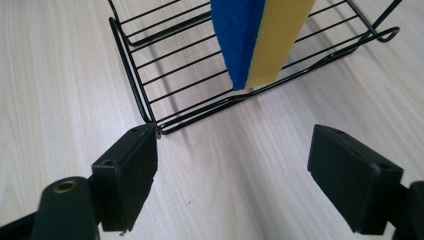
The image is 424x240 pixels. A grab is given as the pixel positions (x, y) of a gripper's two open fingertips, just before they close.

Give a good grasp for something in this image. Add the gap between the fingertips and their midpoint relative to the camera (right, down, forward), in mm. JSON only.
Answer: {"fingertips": [[126, 82], [155, 70]], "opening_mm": 29, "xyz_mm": [-66, -41, 203]}

